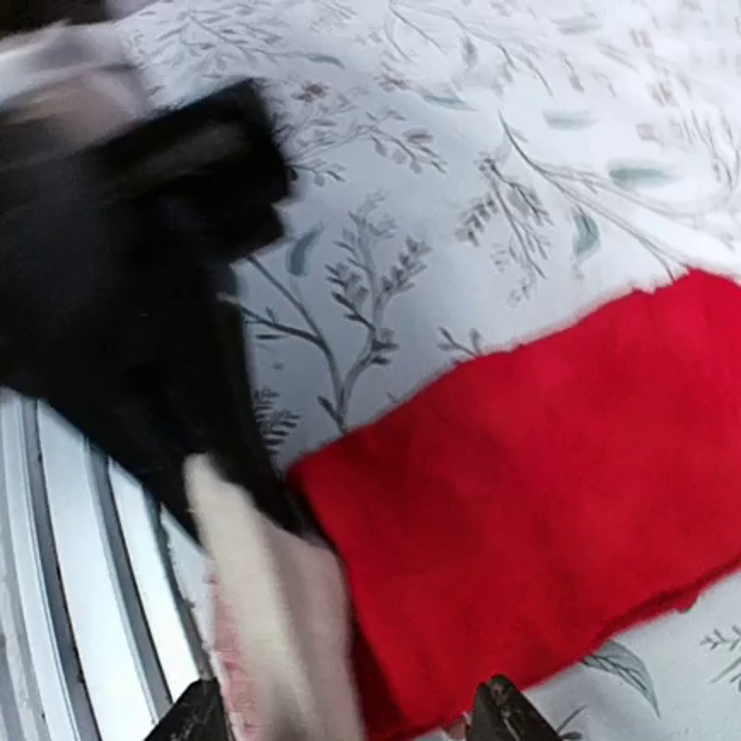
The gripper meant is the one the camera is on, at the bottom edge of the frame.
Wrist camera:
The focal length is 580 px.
The approach-axis offset between the TCP and the red knit at (555, 495) is 5 cm.
You point straight at the red knit at (555, 495) after moving 5 cm to the right and 1 cm up.
